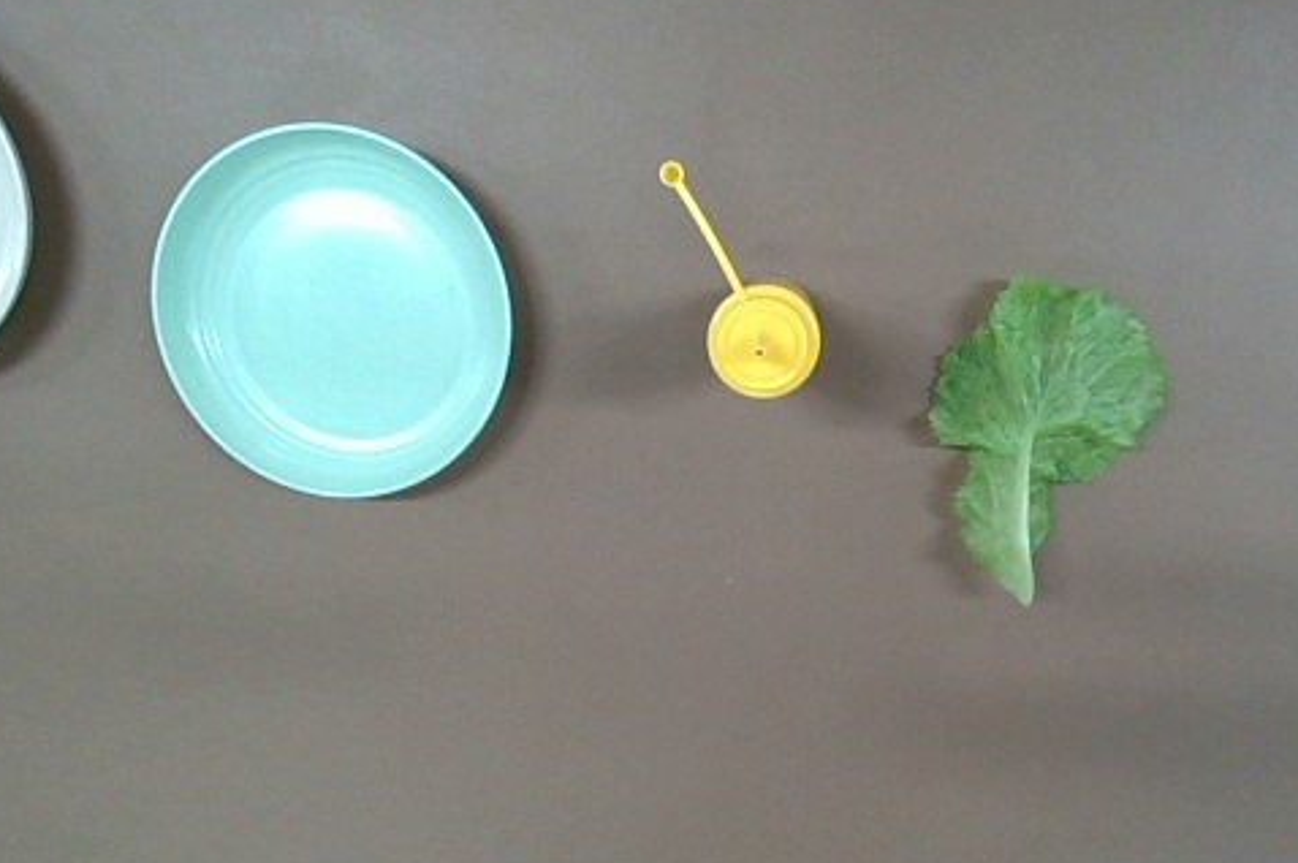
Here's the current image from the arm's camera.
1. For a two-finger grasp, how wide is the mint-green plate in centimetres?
20.0
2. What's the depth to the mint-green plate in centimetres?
58.6
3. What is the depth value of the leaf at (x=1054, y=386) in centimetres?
56.5
